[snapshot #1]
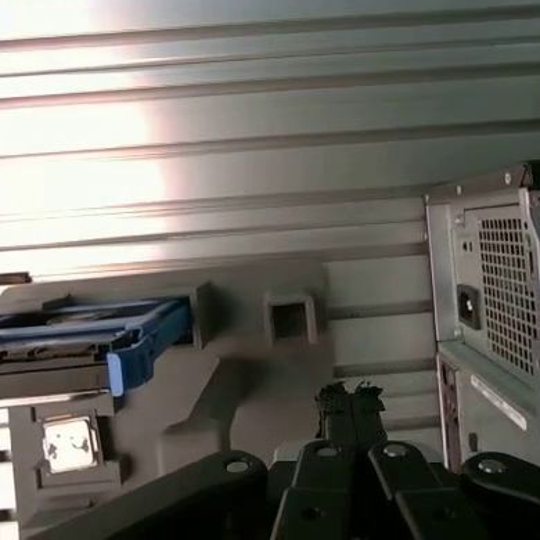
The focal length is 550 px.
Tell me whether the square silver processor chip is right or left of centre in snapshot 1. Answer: Left
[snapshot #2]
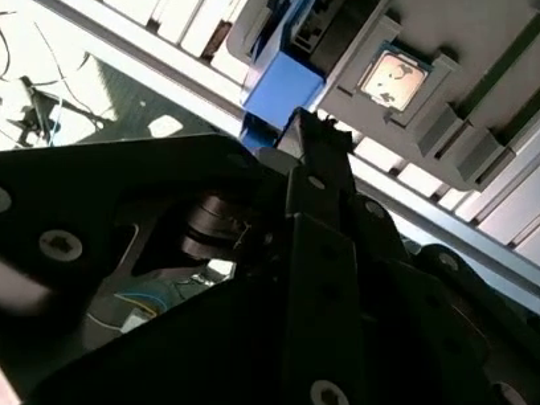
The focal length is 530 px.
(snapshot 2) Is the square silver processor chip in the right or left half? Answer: Right
